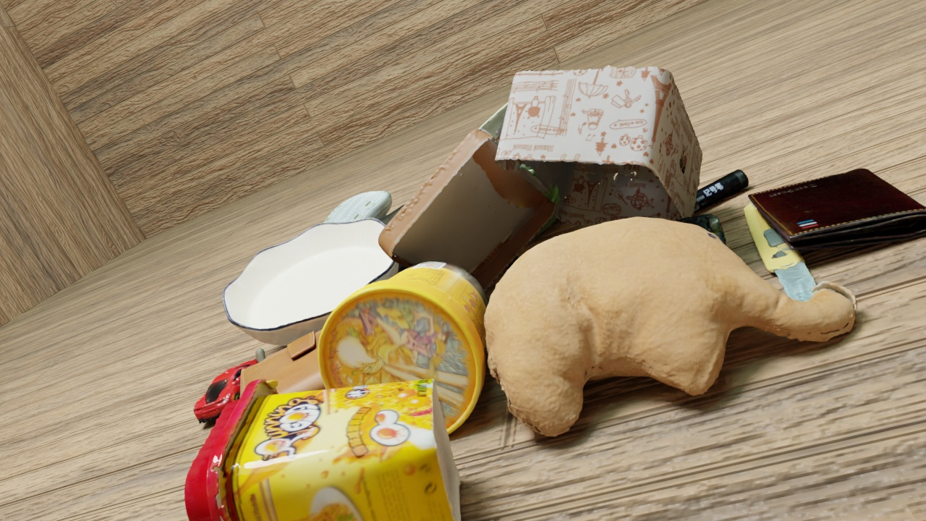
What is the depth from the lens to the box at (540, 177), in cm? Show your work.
Opposite edges: (379, 242), (695, 132)
Physical span parallel to the image plane ≈ 29.4 cm
Span in the image = √((695 - 379)² + (242 - 132)²) = 335 px
Focal length ≈ 660 px
Depth = focal length · physical span / span in the image = 660 · 29.4 / 335 = 57.9 cm
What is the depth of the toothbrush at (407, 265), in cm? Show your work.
Opposite edges: (393, 259), (518, 257)
Physical span parallel to the image plane ≈ 14.4 cm
Span in the image = √((518 - 393)² + (259 - 257)²) = 125 px
Depth = focal length · physical span / span in the image = 660 · 14.4 / 125 = 76.0 cm
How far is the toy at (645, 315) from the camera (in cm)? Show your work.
Opposite edges: (502, 387), (847, 289)
Physical span parallel to the image plane ≈ 23.1 cm
Span in the image = √((847 - 502)² + (387 - 289)²) = 359 px
Depth = focal length · physical span / span in the image = 660 · 23.1 / 359 = 42.5 cm
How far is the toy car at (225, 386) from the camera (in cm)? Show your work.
Opposite edges: (247, 361), (201, 423)
Physical span parallel to the image plane ≈ 8.2 cm
Span in the image = √((247 - 201)² + (423 - 361)²) = 77 px
Depth = focal length · physical span / span in the image = 660 · 8.2 / 77 = 70.3 cm
